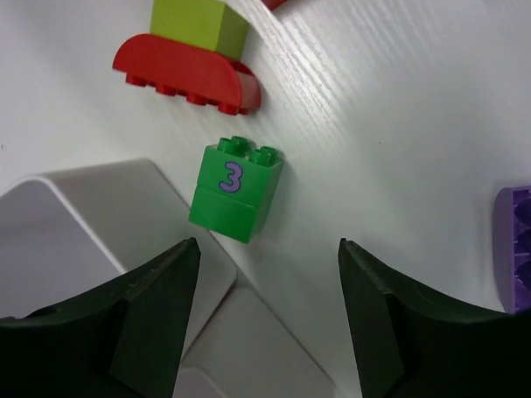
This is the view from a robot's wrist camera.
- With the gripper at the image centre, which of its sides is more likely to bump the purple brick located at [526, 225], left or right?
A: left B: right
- B
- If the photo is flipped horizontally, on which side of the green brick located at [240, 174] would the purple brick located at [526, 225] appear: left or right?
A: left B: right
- A
